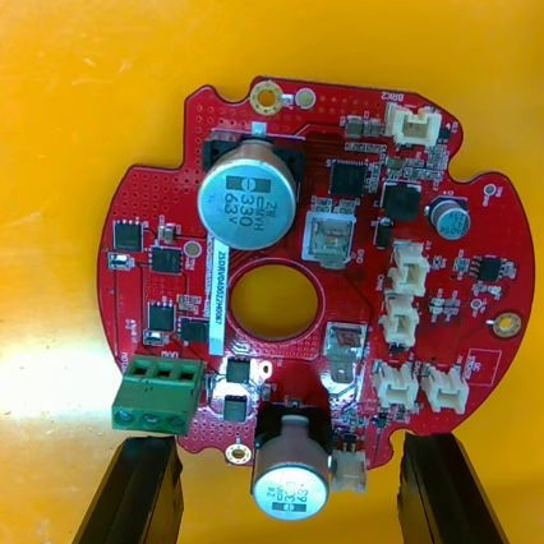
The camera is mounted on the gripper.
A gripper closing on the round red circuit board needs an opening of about 90 mm.
